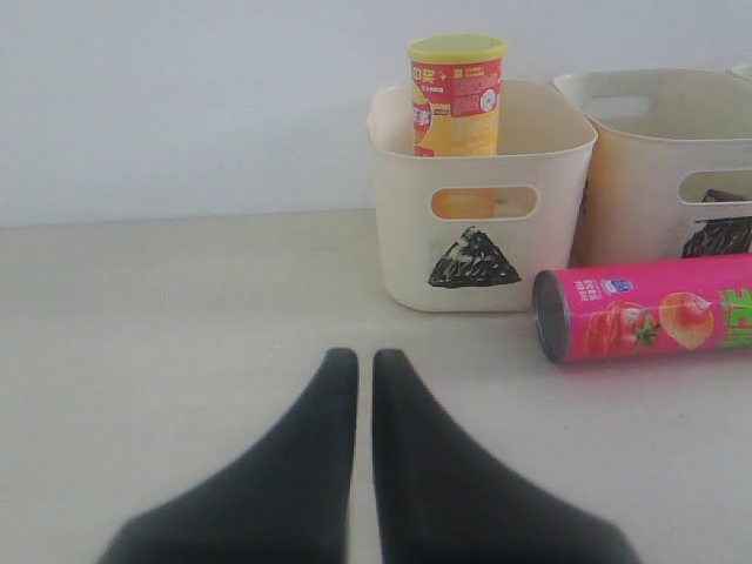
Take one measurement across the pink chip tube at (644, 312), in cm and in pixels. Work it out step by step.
Physical size: about 6.4 cm
Opposite edges: (640, 263), (649, 355)
Size in the image = sqrt((649 - 640)^2 + (355 - 263)^2) = 92 px
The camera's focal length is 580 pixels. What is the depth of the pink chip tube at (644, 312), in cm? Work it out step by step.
Distance from the camera = focal length * physical size / size in the image = 580 * 6.4 / 92 = 40.3 cm
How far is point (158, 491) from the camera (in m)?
0.34
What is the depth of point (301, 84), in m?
0.62
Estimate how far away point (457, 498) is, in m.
0.06
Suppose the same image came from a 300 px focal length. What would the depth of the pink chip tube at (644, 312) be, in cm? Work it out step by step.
Distance from the camera = focal length * physical size / size in the image = 300 * 6.4 / 92 = 20.9 cm
